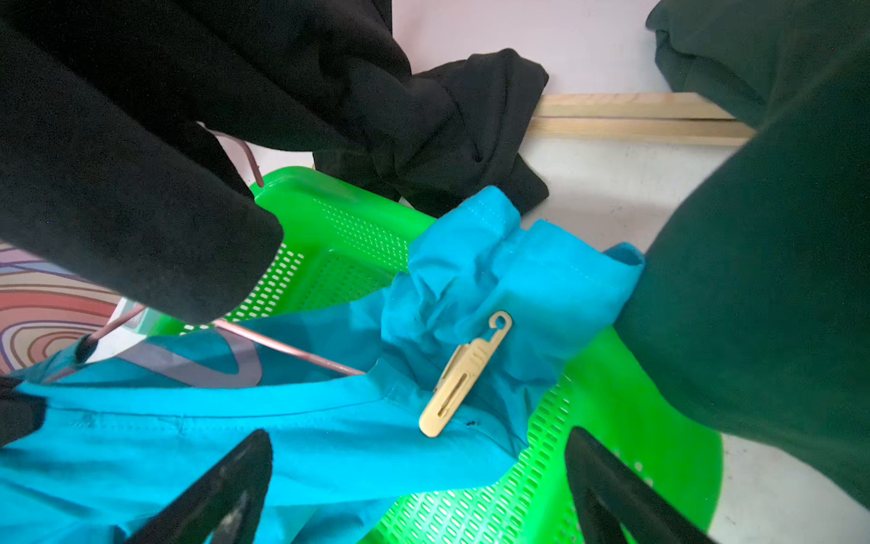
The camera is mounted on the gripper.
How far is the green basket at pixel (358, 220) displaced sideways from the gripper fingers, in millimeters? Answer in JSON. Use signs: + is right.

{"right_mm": -57}

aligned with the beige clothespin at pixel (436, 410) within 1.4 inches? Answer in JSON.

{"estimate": false}

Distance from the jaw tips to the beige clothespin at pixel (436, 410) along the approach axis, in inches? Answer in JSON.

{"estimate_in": 2.1}

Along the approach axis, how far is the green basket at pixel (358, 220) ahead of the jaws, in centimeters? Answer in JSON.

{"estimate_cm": 19.4}

